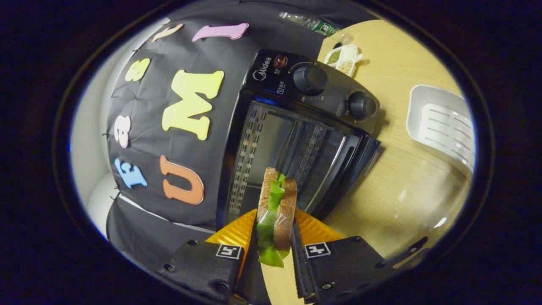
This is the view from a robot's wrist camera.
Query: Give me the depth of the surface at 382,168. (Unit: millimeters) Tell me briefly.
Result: About 146 millimetres.
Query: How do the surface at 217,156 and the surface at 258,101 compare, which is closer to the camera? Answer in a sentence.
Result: The surface at 258,101 is the nearer one.
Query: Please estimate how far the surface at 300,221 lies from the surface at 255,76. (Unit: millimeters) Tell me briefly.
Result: About 149 millimetres.
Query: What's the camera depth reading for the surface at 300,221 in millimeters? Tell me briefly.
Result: 104 millimetres or so.
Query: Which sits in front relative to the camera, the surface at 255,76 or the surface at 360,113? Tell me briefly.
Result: the surface at 255,76
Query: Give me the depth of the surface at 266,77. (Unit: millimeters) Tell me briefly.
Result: 104 millimetres from the camera.
